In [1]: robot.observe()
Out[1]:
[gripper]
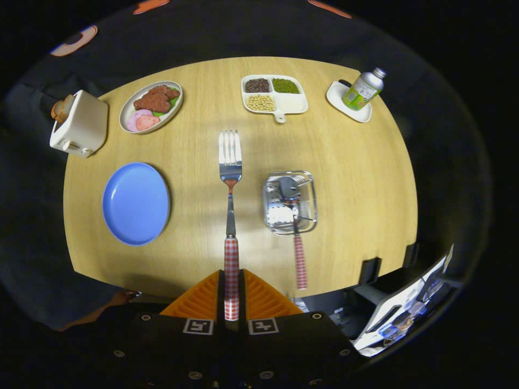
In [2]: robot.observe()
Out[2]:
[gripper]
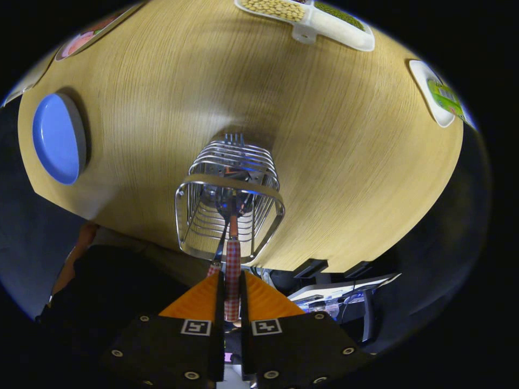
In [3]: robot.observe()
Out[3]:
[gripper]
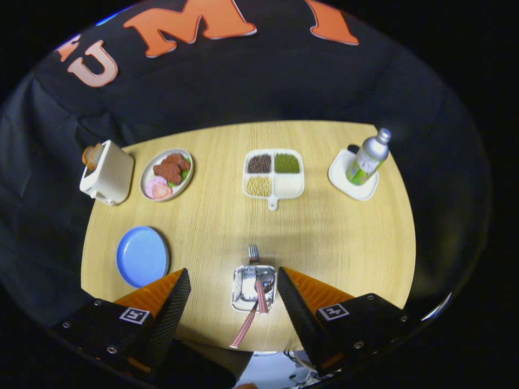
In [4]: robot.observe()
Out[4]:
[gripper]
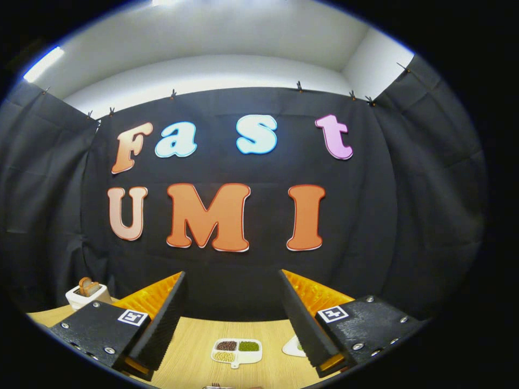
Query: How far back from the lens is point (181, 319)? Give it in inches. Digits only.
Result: 19.6
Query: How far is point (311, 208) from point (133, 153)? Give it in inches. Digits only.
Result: 37.5
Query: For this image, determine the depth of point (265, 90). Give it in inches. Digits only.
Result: 33.6
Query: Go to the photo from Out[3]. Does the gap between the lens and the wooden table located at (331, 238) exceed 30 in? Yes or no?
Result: no
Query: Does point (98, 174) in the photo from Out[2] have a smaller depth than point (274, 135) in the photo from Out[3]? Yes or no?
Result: yes
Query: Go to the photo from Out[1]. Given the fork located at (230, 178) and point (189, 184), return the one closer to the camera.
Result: fork located at (230, 178)
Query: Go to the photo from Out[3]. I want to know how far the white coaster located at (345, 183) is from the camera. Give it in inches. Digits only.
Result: 16.3
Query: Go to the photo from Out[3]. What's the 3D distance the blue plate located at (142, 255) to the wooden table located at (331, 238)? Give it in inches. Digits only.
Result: 19.1
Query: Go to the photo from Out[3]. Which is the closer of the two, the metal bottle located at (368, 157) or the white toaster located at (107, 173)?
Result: metal bottle
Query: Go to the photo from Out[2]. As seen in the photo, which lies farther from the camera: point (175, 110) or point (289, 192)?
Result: point (289, 192)
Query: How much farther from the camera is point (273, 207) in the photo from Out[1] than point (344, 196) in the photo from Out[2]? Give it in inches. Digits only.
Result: 3.8
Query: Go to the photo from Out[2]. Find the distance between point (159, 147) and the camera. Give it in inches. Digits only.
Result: 7.1
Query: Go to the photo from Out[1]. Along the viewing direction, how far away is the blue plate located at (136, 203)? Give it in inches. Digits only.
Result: 13.2
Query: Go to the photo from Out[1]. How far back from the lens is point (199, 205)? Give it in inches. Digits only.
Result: 13.5
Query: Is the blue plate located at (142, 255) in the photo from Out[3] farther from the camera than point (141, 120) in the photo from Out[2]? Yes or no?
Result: yes
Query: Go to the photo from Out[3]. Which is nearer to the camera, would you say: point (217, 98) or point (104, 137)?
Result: point (217, 98)
